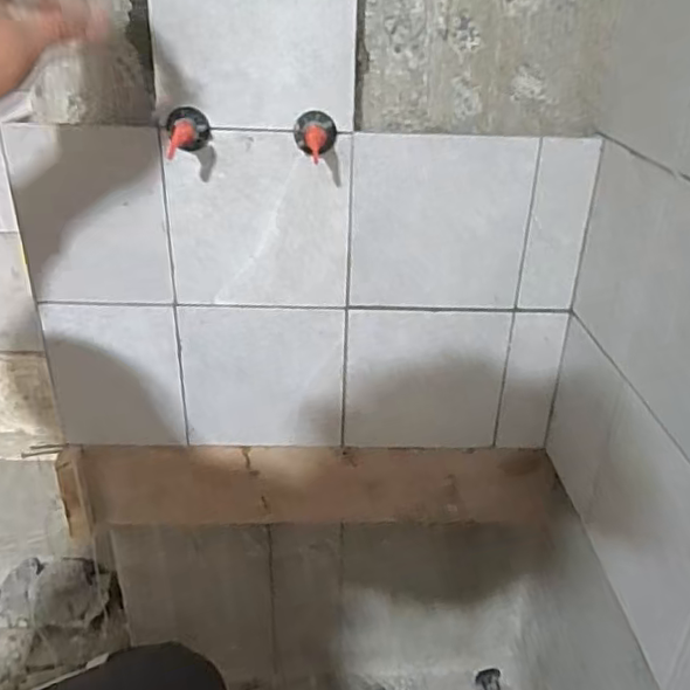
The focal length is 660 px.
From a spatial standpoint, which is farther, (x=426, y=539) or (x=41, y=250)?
(x=426, y=539)

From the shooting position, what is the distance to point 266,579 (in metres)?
0.76

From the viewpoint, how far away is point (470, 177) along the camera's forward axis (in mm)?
537

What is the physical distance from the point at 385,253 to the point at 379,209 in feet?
0.13

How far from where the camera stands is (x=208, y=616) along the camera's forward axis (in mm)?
774

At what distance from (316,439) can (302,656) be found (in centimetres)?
34.5

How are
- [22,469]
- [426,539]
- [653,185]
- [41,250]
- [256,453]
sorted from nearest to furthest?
[653,185] < [41,250] < [256,453] < [426,539] < [22,469]

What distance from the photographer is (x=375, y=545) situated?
0.74 m

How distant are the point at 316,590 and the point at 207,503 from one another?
0.19 m

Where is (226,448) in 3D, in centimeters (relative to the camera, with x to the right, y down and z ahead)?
(-11.6, 10.1, 64.9)

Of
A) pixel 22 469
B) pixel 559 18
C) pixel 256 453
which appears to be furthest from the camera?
pixel 22 469

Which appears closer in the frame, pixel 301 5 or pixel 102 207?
pixel 301 5

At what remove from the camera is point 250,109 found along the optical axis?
1.664 feet

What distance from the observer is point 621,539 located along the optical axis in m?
0.49

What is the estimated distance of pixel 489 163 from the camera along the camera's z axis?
1.740 ft

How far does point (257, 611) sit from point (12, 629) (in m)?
0.38

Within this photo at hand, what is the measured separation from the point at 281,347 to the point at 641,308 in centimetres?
30.1

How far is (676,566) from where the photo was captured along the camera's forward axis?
419 millimetres

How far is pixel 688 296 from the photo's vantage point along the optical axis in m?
0.41

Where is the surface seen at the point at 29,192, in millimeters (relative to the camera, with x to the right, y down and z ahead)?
(-253, -122, 533)

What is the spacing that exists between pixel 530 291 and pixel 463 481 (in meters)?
0.22

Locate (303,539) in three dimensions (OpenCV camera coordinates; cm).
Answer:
(-4.6, 21.4, 73.1)
